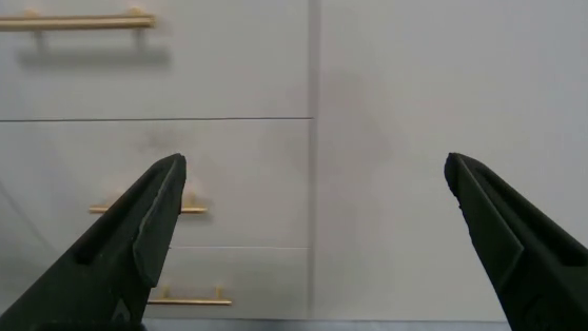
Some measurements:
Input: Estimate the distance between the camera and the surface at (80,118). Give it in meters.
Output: 0.366 metres
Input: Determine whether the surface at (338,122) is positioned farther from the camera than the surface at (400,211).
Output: no
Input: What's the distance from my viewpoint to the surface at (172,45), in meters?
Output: 0.315 metres
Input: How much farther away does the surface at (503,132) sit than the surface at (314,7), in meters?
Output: 0.088 metres
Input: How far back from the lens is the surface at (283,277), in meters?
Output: 0.577 metres
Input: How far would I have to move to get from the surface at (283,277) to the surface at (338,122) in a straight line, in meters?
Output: 0.319 metres
